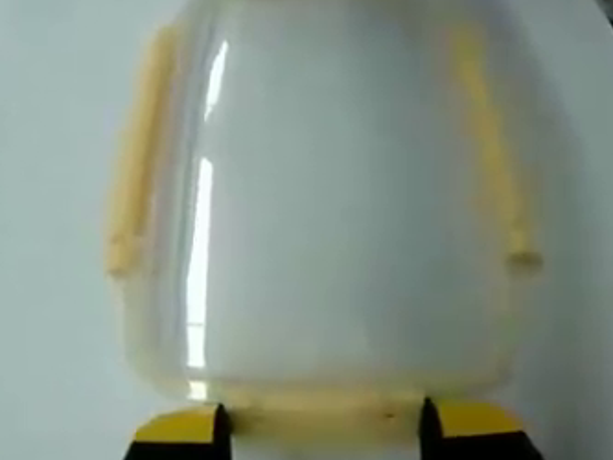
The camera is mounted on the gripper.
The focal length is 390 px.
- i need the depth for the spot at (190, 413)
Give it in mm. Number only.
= 96
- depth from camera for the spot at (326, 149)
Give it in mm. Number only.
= 148
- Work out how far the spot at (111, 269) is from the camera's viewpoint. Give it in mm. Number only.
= 138
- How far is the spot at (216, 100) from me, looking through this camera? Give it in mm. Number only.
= 159
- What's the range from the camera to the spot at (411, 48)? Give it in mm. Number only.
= 163
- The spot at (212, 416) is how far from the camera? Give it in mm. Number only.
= 94
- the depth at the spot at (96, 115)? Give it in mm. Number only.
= 163
